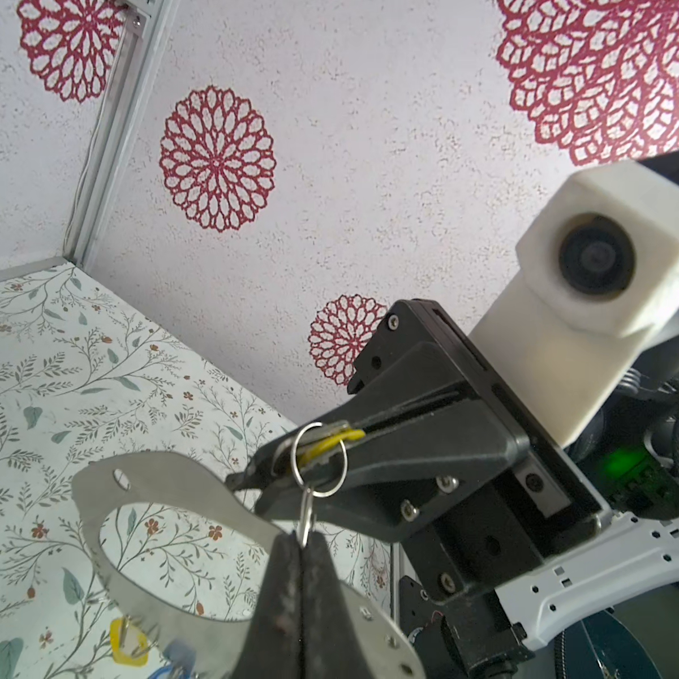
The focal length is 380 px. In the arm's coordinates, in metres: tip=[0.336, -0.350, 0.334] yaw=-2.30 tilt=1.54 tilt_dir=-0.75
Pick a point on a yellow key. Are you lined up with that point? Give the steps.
Yellow key: at (326, 443)
Going straight down, the gripper lands: below the image
Offset right in the image ≈ 0.003 m
Offset up in the image ≈ 0.025 m
Image right, in the arm's axes = (cos(yaw), sin(yaw)) = (cos(-2.30), sin(-2.30)) = (-0.666, -0.746)
Image up, in the arm's axes = (-sin(yaw), cos(yaw)) = (0.746, -0.666)
Move = offset right * image right + offset up * image up = 0.003 * (-0.666, -0.746) + 0.025 * (0.746, -0.666) = (0.017, -0.019) m
Target = tip + move = (0.336, -0.350) + (0.017, -0.019) = (0.353, -0.369) m
Length of the move = sqrt(0.017^2 + (-0.019)^2) = 0.025 m
Lined up (within 0.02 m)? 0.025 >= 0.02, so no
